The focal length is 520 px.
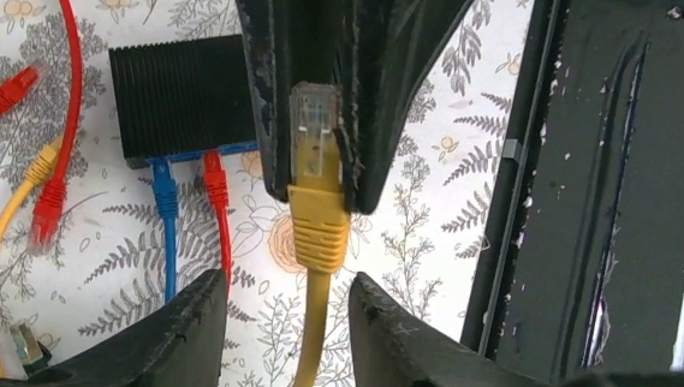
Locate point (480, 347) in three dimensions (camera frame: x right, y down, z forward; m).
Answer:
(0.087, 0.098, 0.332)

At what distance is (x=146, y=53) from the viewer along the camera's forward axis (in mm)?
289

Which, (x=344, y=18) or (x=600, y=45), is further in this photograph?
(x=600, y=45)

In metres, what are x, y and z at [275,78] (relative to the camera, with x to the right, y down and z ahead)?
(-0.013, -0.021, 0.097)

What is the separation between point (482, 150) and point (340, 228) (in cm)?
26.1

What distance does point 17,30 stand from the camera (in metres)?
0.30

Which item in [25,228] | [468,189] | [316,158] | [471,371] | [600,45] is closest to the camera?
[471,371]

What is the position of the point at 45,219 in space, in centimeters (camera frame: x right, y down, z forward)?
(-17.1, 1.5, 28.2)

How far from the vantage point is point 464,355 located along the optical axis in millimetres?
90

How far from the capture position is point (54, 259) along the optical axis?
0.936ft

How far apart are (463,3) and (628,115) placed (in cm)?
30.8

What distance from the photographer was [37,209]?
28.0cm

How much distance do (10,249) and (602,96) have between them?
0.40 m

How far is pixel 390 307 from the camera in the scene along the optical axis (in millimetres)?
113

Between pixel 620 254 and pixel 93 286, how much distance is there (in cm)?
33.8

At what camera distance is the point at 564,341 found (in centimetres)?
34.2

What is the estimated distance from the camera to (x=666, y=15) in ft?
1.30

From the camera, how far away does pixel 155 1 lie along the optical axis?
32.3cm

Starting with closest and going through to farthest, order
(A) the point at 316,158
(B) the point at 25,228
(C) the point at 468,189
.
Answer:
(A) the point at 316,158 → (B) the point at 25,228 → (C) the point at 468,189

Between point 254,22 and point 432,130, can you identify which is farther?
point 432,130

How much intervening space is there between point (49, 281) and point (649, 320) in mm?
380

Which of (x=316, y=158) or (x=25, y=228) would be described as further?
(x=25, y=228)

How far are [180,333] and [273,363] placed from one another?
224mm
